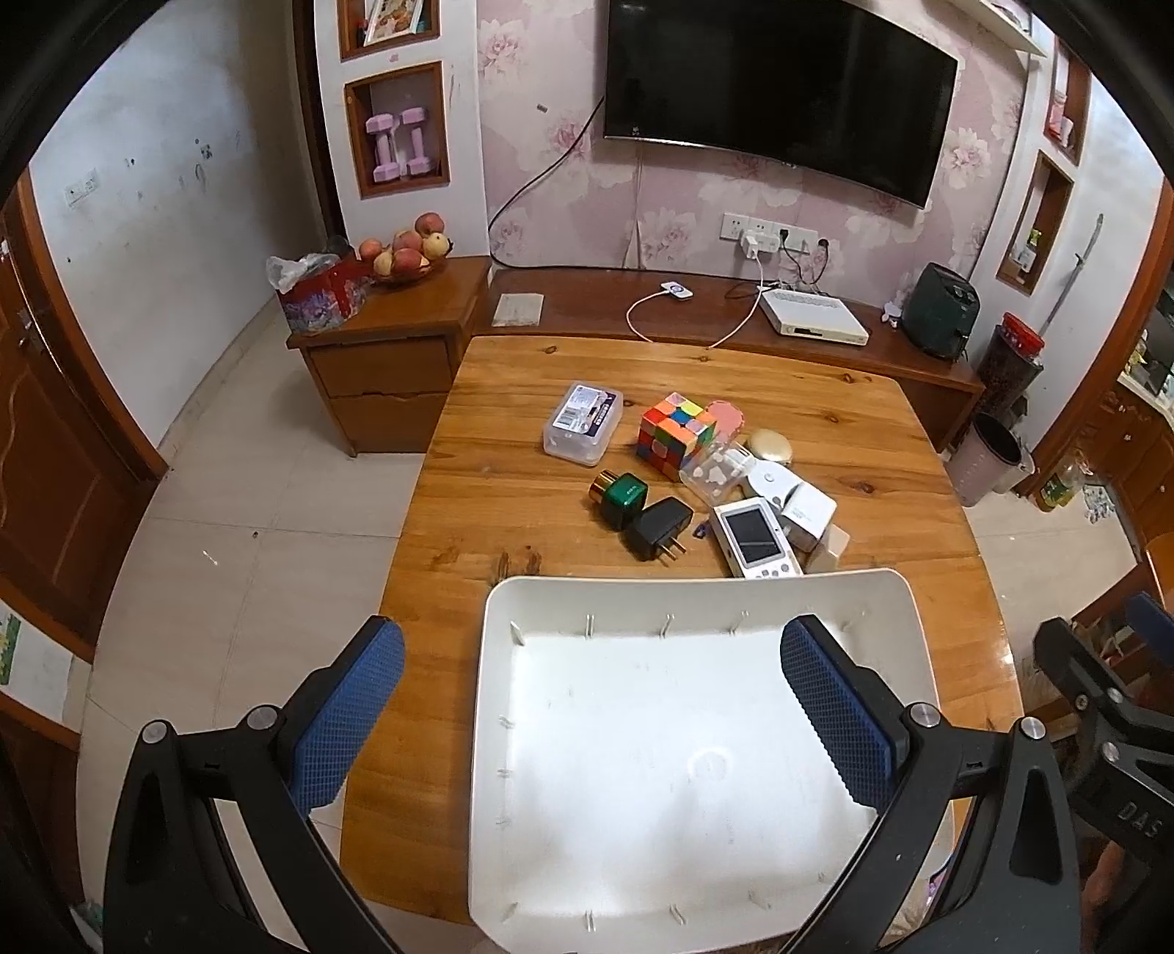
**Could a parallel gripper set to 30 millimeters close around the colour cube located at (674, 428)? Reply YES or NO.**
NO

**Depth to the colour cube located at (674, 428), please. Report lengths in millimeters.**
410 millimeters

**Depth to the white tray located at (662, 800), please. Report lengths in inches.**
10.3 inches

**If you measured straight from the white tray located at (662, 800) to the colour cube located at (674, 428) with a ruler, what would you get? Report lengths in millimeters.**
315 millimeters

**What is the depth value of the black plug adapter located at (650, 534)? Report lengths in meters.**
0.374 meters

